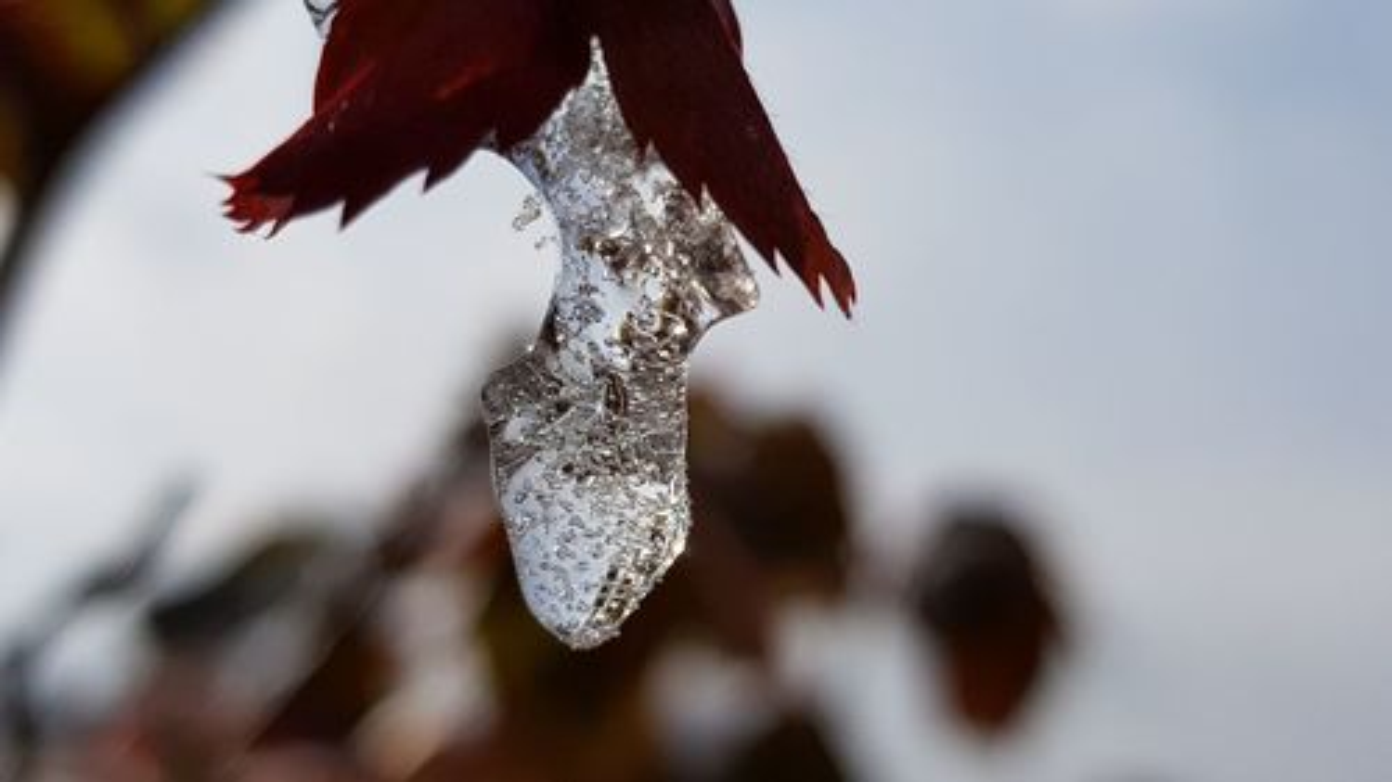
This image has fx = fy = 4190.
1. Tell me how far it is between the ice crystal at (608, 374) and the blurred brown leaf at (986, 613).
approximately 14.6 in
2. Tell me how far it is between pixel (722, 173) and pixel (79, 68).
approximately 5.1 in
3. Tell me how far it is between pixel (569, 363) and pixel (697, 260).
approximately 0.4 in
